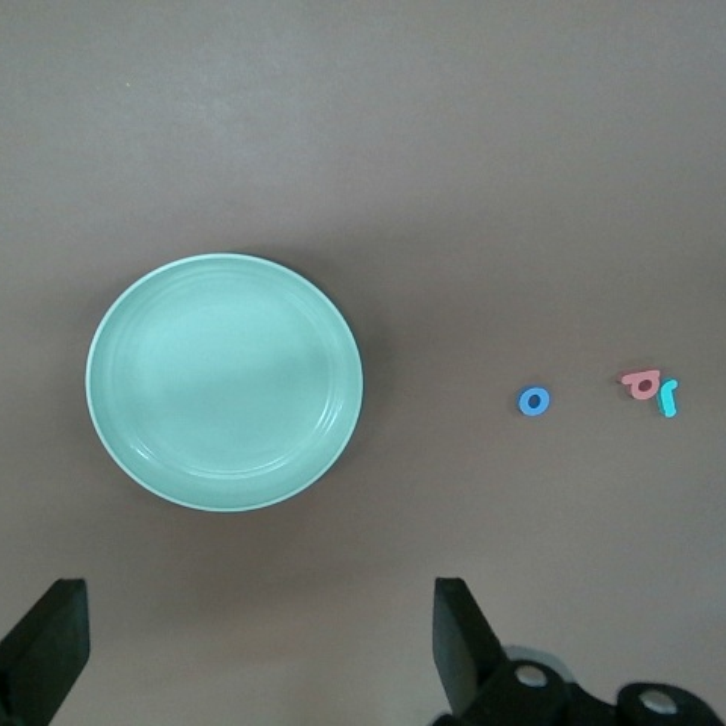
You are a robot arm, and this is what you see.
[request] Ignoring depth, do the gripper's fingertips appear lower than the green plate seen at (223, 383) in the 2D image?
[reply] yes
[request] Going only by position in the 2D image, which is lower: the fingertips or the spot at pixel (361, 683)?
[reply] the spot at pixel (361, 683)
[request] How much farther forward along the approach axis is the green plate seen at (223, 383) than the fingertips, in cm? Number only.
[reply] 28.0
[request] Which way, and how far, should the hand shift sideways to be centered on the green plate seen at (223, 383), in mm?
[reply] 48 left
